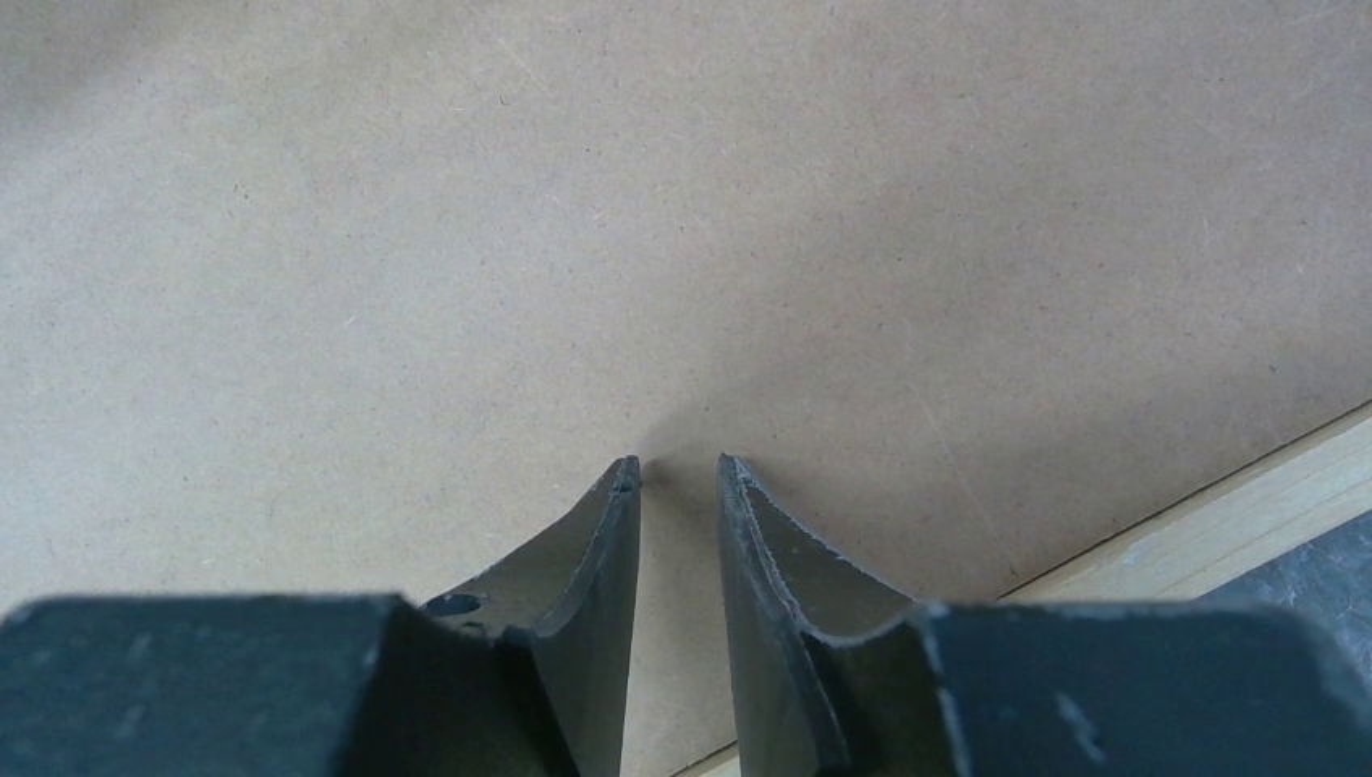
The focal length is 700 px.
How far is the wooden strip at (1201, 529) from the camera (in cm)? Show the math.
Actual size ~ 1.8 cm
Endpoints: (1186, 499), (1229, 581)
Size in pixels = sqrt((1229 - 1186)**2 + (581 - 499)**2) = 93 px
Distance from the camera = focal length * actual size / size in pixels = 700 * 1.8 / 93 = 13.5 cm
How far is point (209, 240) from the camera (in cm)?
16.9
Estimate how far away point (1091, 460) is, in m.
0.145
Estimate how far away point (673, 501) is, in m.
0.157
